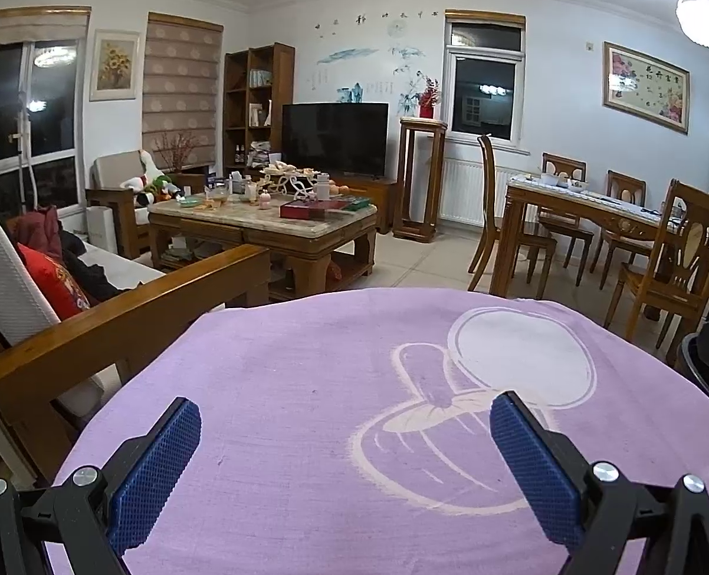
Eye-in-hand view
The real-world distance between the point at (x=578, y=244) and the point at (x=99, y=208) is approximately 4.5 metres.
Between the point at (x=510, y=102) and the point at (x=353, y=419), the one that comes first in depth is the point at (x=353, y=419).
Of the pair the point at (x=469, y=126) and the point at (x=354, y=227), the one farther out is the point at (x=469, y=126).
